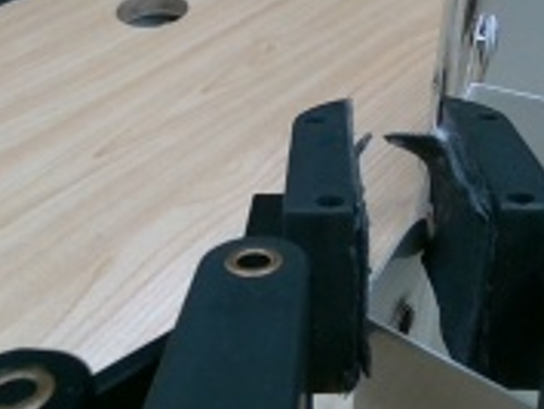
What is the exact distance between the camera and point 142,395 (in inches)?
2.90

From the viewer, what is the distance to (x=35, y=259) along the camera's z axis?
0.315 meters

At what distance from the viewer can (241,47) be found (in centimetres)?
43.6

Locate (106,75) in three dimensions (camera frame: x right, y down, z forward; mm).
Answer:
(-100, -79, 418)

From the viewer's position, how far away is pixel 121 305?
0.293 m

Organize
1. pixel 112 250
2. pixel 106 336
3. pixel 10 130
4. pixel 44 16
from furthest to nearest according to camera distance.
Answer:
pixel 44 16 > pixel 10 130 > pixel 112 250 > pixel 106 336

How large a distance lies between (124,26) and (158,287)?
0.751 ft

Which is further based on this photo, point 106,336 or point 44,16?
point 44,16

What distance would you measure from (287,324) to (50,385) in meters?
0.022

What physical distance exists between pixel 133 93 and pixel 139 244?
0.398 ft

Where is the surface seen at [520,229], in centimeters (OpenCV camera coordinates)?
(3.0, 0.3, 7.8)

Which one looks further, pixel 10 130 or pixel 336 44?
pixel 336 44

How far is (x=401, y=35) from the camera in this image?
441mm

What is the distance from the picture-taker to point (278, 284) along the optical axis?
0.072 metres

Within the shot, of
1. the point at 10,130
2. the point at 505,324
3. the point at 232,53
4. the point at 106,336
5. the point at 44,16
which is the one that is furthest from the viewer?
the point at 44,16

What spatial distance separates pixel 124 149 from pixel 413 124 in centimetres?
15.9

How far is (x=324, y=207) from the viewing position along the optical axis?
83mm

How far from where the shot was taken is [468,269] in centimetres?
8.9

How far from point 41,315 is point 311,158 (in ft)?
0.747

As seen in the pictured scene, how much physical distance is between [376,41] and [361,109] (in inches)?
2.98

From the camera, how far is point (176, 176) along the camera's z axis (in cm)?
34.9

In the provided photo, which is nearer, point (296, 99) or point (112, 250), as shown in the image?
point (112, 250)

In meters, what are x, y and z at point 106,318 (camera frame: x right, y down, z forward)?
(-0.068, 0.047, 0.290)
